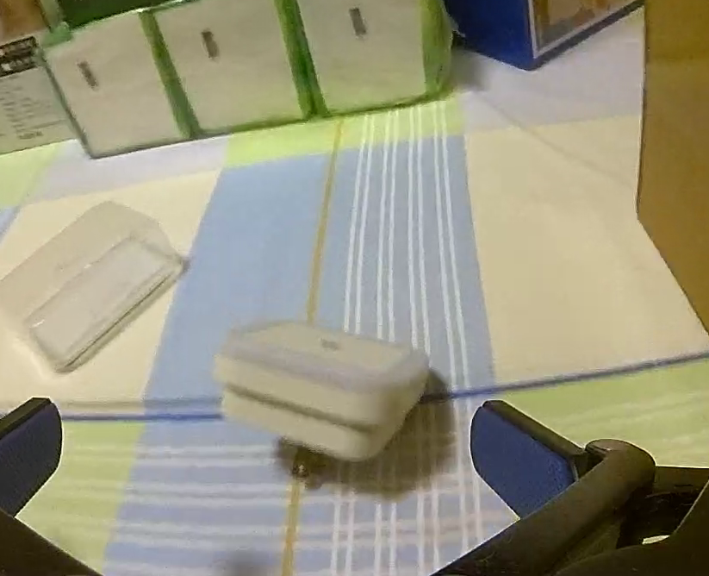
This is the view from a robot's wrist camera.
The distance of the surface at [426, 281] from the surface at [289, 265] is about 68 mm.
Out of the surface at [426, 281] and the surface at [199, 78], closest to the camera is the surface at [426, 281].
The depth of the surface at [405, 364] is 213 mm.
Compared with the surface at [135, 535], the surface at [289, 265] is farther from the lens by 93 mm.
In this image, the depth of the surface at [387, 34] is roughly 363 mm.
